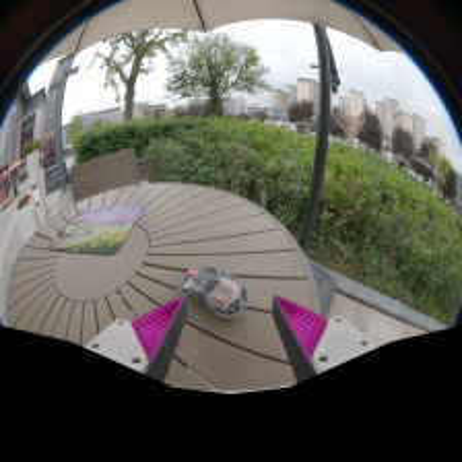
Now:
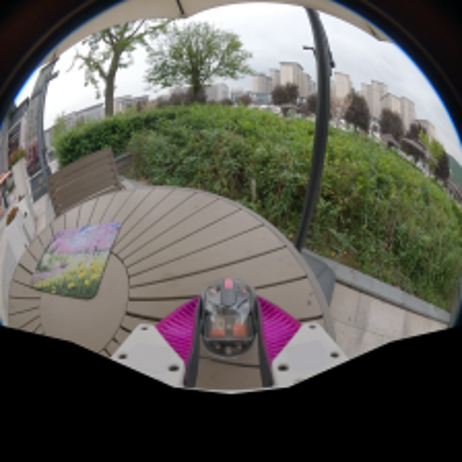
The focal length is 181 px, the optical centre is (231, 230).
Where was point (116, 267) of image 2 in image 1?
[139, 233]
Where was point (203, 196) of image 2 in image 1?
[216, 192]
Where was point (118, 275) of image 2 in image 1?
[140, 239]
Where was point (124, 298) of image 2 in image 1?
[144, 254]
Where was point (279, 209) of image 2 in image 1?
[286, 220]
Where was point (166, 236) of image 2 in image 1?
[183, 216]
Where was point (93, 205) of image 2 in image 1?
[118, 192]
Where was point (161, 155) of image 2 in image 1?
[178, 163]
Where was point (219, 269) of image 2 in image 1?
[224, 239]
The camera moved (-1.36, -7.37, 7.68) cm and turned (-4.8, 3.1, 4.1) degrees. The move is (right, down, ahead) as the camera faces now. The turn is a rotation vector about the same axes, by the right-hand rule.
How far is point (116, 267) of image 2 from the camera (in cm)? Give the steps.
In image 1: (139, 233)
Lens distortion: too large to triangulate
Estimated depth: about 27.6 cm
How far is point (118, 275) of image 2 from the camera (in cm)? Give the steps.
In image 1: (140, 239)
Lens distortion: too large to triangulate
Estimated depth: about 26.3 cm
